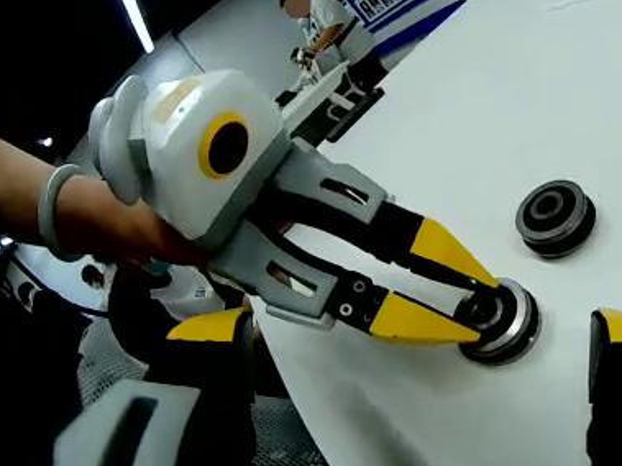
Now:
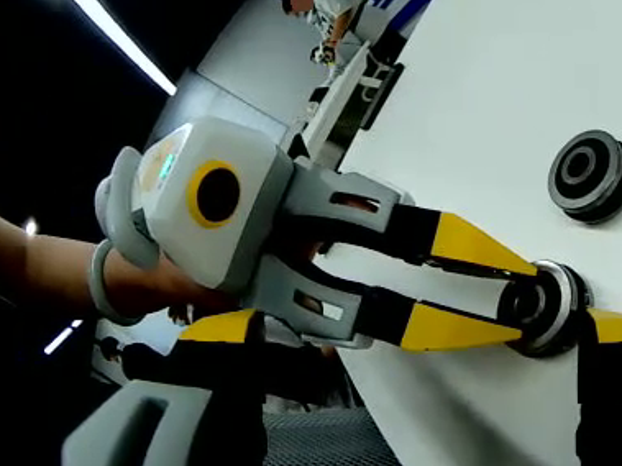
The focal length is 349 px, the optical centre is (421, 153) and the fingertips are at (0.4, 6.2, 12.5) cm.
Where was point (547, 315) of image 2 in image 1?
[502, 324]
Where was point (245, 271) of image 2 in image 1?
[225, 231]
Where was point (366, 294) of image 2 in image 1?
[342, 276]
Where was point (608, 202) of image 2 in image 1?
[566, 240]
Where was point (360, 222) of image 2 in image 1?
[346, 210]
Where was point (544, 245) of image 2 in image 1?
[503, 266]
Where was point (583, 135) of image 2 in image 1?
[555, 182]
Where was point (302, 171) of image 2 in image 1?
[298, 151]
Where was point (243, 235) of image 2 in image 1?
[233, 195]
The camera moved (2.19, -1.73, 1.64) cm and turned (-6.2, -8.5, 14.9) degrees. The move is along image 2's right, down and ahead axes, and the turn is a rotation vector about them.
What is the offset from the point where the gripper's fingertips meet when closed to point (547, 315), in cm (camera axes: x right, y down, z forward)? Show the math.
Same point in image 1: (502, 324)
Lens distortion: noticeable, but triangulation still works here
Corrected for the turn = (502, 324) rotated by (6.2, 8.5, -14.9) degrees = (591, 255)
Parallax in y = 255 - 315 = -60 px
Pixels from centre = 255 - 153 = 102 px
Depth = (focal length * move down - pixels from centre * move ahead) / parallax = (349 * (-1.73) - 102 * 1.64) / (-60) = (-603.77 - 167.28) / (-60) = -771.05 / (-60) = 12.9 cm
Right of the camera ≈ 5.3 cm
Down from the camera ≈ 6.9 cm
Offset = (right, down, depth) - fingertips = (5.3, 6.9, 12.9) - (0.4, 6.2, 12.5) = (4.9, 0.7, 0.4) cm
Would the fingertips close on that exact spot? maybe
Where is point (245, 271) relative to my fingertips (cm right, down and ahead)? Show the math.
Same point in image 1: (225, 231)
Lens distortion: noticeable, but triangulation still works here
Corrected for the turn = (225, 231) rotated by (6.2, 8.5, -14.9) degrees = (311, 226)
Parallax in x = 311 - 245 = 66 px
Pixels from centre = 311 - 421 = -110 px
Depth = (focal length * move right - pixels from centre * move ahead) / parallax = (349 * 2.19 - (-110) * 1.64) / 66 = (764.31 - (-180.4)) / 66 = 944.71 / 66 = 14.3 cm
Right of the camera ≈ -8.3 cm
Down from the camera ≈ 5.6 cm
Offset = (right, down, depth) - fingertips = (-8.3, 5.6, 14.3) - (0.4, 6.2, 12.5) = (-8.7, -0.6, 1.8) cm
Would the fingertips close on that exact spot? no
